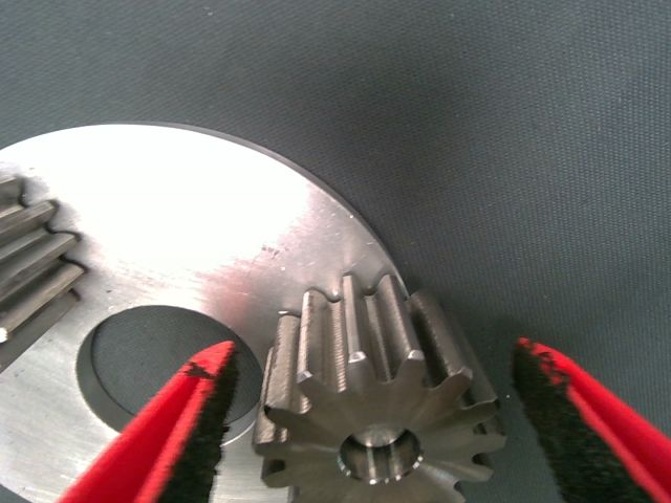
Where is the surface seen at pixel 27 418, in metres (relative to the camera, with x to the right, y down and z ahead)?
(-0.088, 0.048, 0.111)

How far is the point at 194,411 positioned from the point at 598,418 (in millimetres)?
71

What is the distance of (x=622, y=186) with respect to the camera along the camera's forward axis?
103mm

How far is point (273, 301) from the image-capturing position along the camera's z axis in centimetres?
10.1

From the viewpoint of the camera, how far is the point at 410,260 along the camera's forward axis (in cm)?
10.5

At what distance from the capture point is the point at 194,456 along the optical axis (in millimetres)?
69

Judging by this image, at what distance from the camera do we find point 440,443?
8.2 cm

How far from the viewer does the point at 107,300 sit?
0.099 m

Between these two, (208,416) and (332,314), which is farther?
(332,314)

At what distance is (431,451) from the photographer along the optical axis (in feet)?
0.273

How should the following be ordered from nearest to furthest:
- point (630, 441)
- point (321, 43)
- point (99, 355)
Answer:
point (630, 441) → point (321, 43) → point (99, 355)

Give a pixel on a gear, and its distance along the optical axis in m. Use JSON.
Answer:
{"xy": [377, 393], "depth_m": 0.075}

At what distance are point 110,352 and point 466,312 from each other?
3.98 inches

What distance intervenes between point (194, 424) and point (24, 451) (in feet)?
0.280

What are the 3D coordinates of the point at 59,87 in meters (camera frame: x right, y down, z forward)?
(-0.061, -0.034, 0.086)

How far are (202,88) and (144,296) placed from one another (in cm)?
5.1

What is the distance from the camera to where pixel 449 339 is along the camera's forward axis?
0.084m

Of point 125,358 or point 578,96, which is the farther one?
point 125,358
